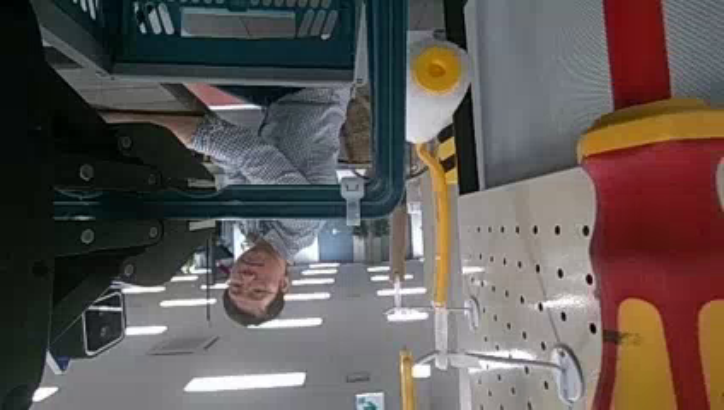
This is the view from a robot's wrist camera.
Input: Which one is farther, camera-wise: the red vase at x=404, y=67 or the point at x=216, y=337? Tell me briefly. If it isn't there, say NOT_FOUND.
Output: NOT_FOUND
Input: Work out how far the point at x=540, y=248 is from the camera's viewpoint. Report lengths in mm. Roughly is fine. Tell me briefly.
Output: 274 millimetres, roughly.
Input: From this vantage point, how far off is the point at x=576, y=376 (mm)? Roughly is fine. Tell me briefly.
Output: Somewhere near 234 millimetres.
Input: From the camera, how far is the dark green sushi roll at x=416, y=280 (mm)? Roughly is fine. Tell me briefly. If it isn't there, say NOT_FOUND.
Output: NOT_FOUND
